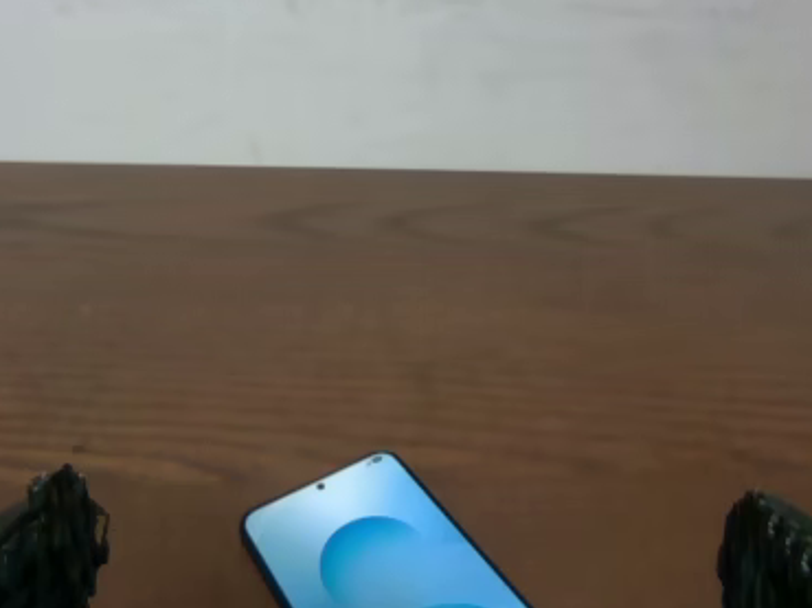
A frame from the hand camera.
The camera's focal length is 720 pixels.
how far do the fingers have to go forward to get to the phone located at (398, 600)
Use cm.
11.3 cm

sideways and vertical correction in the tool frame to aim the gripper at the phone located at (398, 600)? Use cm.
left 0.4 cm; down 14.9 cm

